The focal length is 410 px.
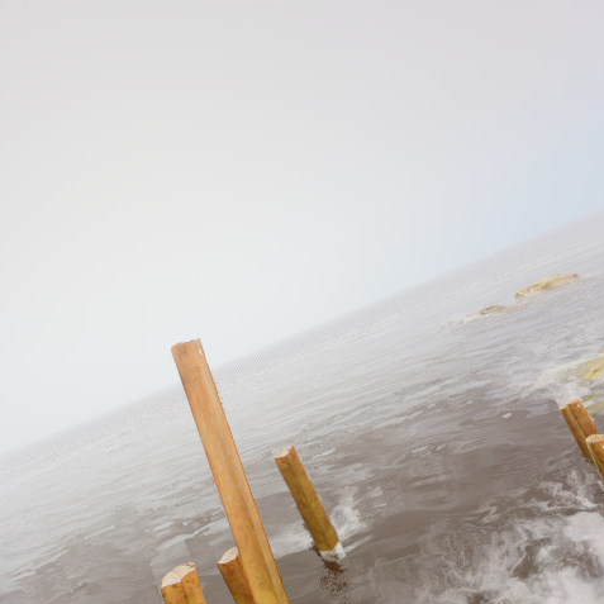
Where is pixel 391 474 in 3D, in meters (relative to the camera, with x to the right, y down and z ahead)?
(2.95, 5.85, 13.62)

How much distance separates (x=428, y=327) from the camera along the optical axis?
51.1 metres

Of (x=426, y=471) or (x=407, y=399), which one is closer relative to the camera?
(x=426, y=471)

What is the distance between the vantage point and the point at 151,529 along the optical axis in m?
16.7

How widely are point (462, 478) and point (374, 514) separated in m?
2.72

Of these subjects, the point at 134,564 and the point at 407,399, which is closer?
the point at 134,564

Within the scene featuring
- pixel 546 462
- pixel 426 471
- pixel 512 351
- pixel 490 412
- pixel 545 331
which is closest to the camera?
pixel 546 462

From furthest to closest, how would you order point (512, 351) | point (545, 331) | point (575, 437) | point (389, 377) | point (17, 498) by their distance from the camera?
point (17, 498), point (389, 377), point (545, 331), point (512, 351), point (575, 437)

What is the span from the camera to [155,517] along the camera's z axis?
18.2 metres

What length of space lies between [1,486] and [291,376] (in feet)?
187

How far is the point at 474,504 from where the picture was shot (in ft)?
33.5

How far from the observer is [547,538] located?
820cm

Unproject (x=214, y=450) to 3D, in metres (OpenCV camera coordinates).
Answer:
(-1.09, 1.85, 4.81)

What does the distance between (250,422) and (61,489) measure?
21421mm

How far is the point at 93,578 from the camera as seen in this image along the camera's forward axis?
13858 mm

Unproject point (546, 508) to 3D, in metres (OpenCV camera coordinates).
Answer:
(5.26, 4.56, 9.14)

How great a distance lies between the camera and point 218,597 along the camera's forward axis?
9.96 metres

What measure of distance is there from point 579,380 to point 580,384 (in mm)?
260

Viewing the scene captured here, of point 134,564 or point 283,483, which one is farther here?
point 283,483

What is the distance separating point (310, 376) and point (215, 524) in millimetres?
33867

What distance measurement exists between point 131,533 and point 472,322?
1194 inches

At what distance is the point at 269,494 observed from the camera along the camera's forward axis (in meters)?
15.8

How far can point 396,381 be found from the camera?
2747 cm
